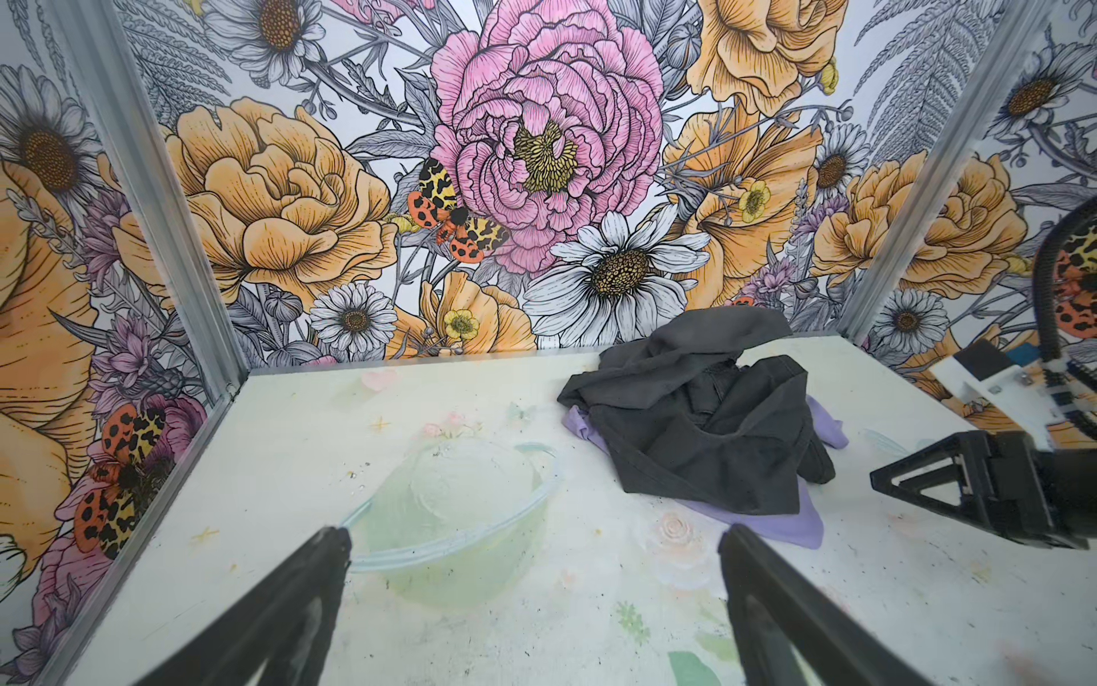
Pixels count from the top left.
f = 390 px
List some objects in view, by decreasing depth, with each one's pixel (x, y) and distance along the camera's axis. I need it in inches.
black cloth: [676, 416], 17.9 in
purple cloth: [805, 529], 17.3 in

